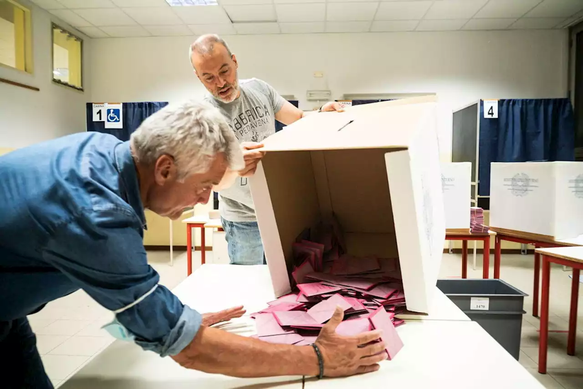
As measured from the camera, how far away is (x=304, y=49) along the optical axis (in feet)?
15.3

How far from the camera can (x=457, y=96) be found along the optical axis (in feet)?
15.1

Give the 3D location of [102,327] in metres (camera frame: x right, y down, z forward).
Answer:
(-0.28, 0.20, 0.55)

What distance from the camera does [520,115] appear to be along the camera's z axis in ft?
14.2

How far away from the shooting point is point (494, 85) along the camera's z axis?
15.0ft

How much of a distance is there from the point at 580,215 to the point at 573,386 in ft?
3.28

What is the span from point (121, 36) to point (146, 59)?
0.44m

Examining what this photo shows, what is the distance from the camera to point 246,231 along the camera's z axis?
1490mm

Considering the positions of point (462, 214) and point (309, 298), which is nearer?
point (309, 298)

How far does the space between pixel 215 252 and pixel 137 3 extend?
2751mm

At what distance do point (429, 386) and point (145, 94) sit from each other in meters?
5.04

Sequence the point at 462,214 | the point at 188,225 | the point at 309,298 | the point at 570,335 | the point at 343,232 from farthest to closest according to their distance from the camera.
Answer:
1. the point at 188,225
2. the point at 462,214
3. the point at 570,335
4. the point at 343,232
5. the point at 309,298

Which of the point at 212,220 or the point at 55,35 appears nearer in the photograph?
the point at 212,220

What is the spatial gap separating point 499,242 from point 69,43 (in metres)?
5.22

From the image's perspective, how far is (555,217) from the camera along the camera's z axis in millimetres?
2139

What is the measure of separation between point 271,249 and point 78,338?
1949 mm

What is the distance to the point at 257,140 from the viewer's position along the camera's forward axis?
1503 mm

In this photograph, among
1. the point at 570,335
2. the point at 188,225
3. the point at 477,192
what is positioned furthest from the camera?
the point at 477,192

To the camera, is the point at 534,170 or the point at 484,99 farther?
the point at 484,99

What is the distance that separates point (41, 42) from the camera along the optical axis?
3.99 metres

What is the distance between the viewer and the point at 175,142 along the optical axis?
59 centimetres

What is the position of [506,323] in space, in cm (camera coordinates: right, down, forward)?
(86, 52, 145)

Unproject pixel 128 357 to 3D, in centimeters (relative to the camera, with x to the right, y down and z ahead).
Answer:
(-31, 31, 70)
